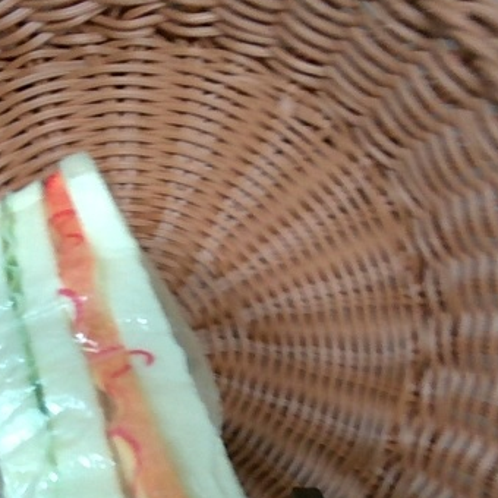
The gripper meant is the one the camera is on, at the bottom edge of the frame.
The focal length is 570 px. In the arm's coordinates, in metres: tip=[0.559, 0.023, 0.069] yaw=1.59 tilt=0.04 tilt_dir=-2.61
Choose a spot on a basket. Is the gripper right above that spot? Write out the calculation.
Basket: at (336, 145)
Spot straight below the gripper: (127, 497)
Gap right in the image ≈ 0.072 m
Gap up in the image ≈ 0.107 m
Image right, in the arm's axes = (cos(yaw), sin(yaw)) = (cos(1.59), sin(1.59)) = (-0.019, 1.000)
Image up, in the arm's axes = (-sin(yaw), cos(yaw)) = (-1.000, -0.019)
Move = gap right · image right + gap up · image up = 0.072 · (-0.019, 1.000) + 0.107 · (-1.000, -0.019) = (-0.108, 0.070) m
Target = tip + move = (0.559, 0.023) + (-0.108, 0.070) = (0.451, 0.093) m
Length of the move = √((-0.108)² + 0.070²) = 0.129 m
Lined up (within 0.02 m)? 0.129 ≥ 0.02, so no
